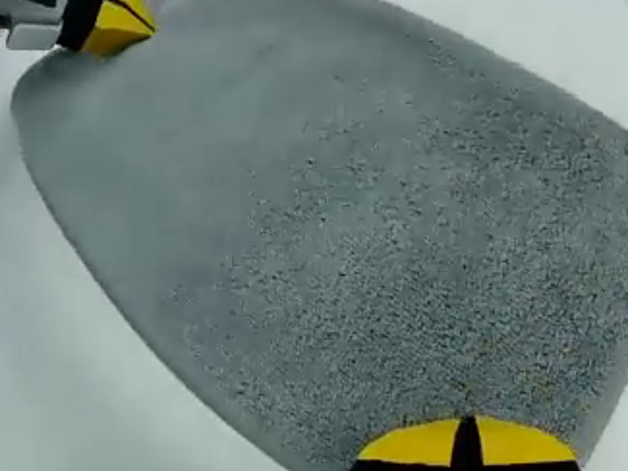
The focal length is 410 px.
(1) Estimate depth: the spot at pixel <364, 309>.
Solution: Approx. 13.1 cm.
(2) Estimate depth: the spot at pixel <180, 269>.
Solution: Approx. 15.0 cm.
(3) Estimate depth: the spot at pixel <387, 452>.
Solution: Approx. 8.2 cm.
(4) Estimate depth: the spot at pixel <381, 369>.
Solution: Approx. 12.1 cm.
(5) Estimate depth: the spot at pixel <310, 319>.
Solution: Approx. 13.3 cm.
